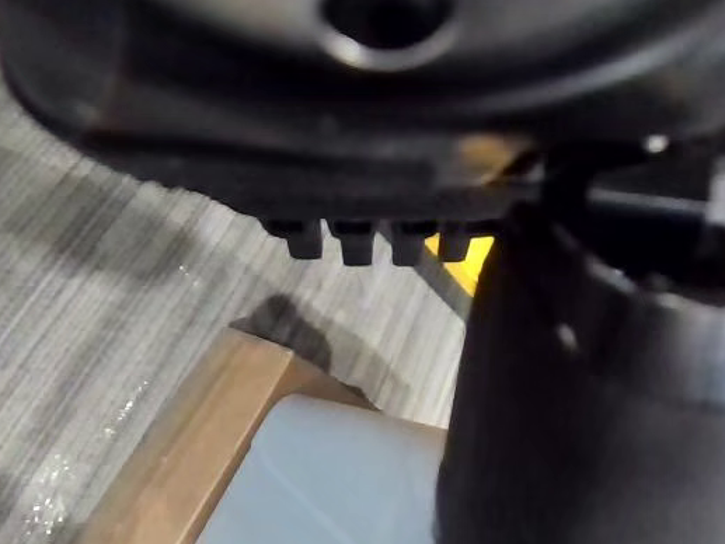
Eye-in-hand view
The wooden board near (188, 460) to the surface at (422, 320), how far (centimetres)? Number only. 68
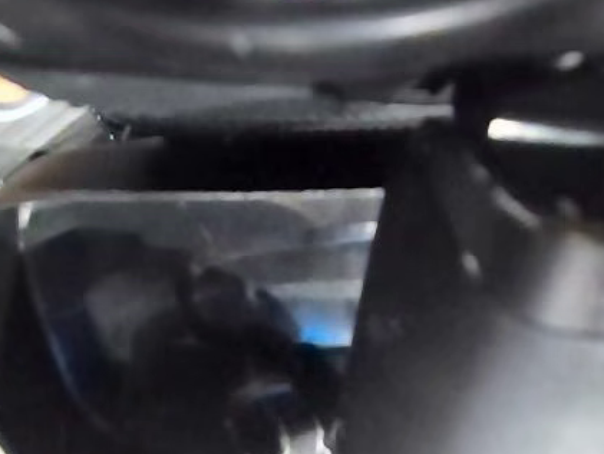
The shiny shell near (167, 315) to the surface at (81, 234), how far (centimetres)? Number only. 4
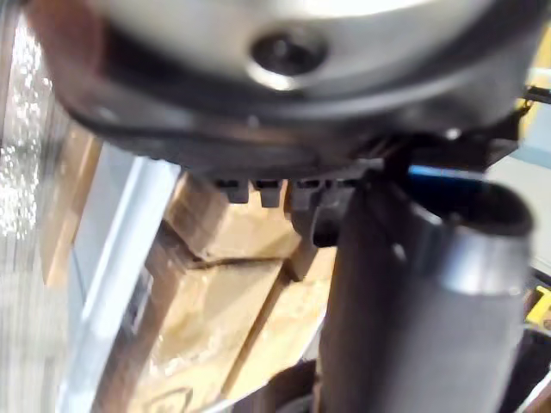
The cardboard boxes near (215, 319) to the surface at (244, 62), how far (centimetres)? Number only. 24
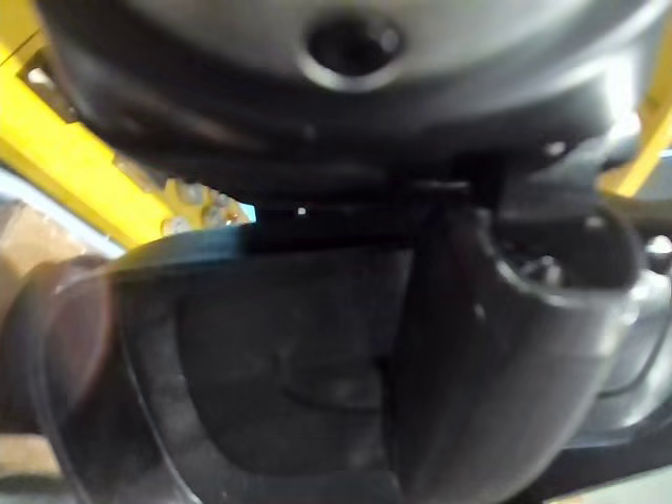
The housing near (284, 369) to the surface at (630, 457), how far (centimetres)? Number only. 14
